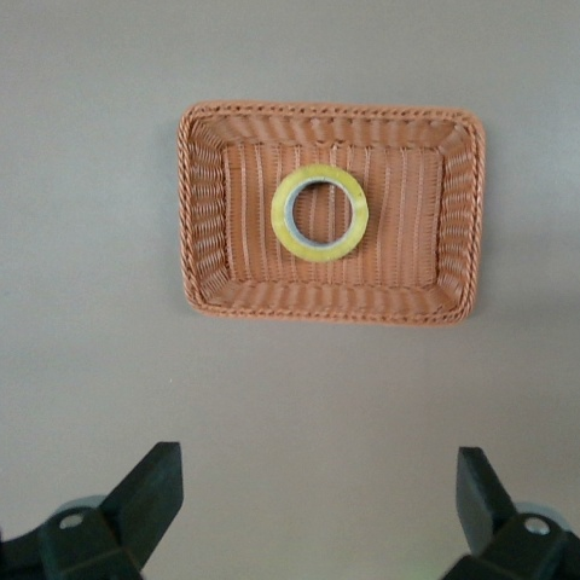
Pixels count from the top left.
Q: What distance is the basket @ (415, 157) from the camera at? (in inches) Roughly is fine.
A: 23 in
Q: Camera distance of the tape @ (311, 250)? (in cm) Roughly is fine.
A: 56 cm
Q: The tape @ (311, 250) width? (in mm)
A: 112 mm
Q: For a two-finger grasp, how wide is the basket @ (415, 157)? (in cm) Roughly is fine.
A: 25 cm
